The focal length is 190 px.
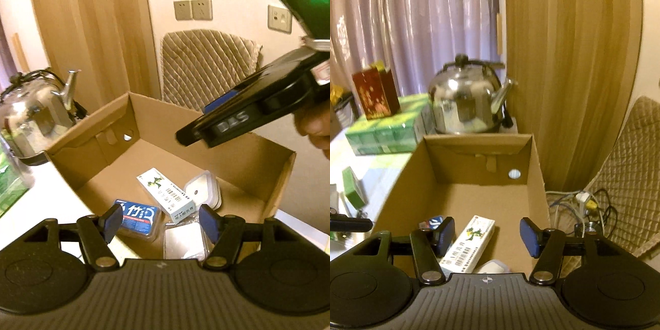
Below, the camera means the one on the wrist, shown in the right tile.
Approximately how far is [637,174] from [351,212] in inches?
32.52

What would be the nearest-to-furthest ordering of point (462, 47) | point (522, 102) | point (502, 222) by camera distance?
point (502, 222) < point (522, 102) < point (462, 47)

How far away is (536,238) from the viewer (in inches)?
3.75

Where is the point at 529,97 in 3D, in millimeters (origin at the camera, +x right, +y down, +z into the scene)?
(121, -232, 623)

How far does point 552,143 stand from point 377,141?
63.9cm

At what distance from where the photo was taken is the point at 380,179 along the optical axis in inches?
17.23

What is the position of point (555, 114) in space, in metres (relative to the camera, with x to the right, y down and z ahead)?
(0.224, -0.187, 0.661)

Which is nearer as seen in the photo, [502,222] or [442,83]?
[502,222]

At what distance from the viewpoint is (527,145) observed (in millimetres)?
345

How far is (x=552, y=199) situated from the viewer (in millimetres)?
797

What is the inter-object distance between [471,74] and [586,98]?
41.9cm

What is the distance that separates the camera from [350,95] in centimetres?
123.7

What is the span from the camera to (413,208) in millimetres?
304

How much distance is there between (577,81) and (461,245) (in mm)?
614

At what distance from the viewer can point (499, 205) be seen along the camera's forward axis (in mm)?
379

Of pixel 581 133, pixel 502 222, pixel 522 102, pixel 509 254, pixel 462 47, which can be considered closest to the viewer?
pixel 509 254

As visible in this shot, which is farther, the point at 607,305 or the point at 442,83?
the point at 442,83

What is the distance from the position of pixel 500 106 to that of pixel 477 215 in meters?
0.30

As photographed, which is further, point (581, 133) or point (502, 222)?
point (581, 133)

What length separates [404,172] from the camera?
27.7 cm

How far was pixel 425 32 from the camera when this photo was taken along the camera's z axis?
3.575ft

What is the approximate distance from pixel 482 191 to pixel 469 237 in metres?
0.14

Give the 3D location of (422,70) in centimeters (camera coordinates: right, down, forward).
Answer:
(-55.9, -74.9, 127.7)
